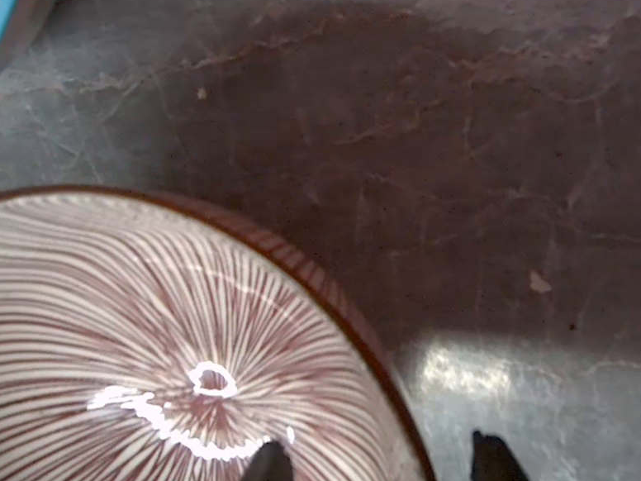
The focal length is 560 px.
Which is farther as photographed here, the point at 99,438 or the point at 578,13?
the point at 99,438

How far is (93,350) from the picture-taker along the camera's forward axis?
5.56 inches

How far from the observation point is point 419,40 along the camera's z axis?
12.5 centimetres

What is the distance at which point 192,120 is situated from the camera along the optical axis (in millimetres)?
141

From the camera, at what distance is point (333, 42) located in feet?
0.423

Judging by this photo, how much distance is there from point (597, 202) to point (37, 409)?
5.47 inches

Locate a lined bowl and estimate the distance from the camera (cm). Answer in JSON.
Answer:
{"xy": [72, 399], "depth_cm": 14.5}

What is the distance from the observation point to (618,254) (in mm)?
129

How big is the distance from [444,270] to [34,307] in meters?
0.094

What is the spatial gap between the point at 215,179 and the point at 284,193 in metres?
0.018

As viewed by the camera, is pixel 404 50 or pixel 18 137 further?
pixel 18 137

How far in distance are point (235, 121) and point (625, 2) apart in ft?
0.314

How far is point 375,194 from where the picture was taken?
5.39 inches

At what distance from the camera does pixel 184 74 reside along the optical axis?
13.8cm

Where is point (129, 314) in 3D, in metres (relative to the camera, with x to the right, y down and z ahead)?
(-0.043, 0.015, 0.137)

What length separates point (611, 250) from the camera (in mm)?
129

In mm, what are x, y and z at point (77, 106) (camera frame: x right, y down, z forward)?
(-62, -33, 146)

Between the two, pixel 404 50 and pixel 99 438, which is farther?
pixel 99 438
